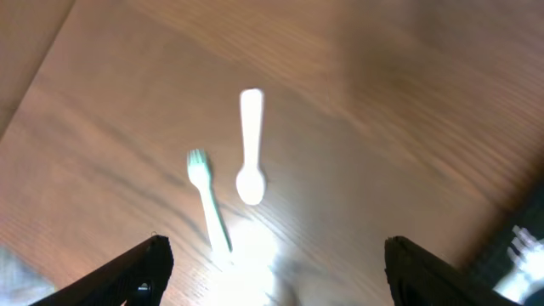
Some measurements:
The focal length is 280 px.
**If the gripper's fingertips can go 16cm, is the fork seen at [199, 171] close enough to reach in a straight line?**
Nope

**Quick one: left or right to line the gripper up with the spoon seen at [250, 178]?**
left

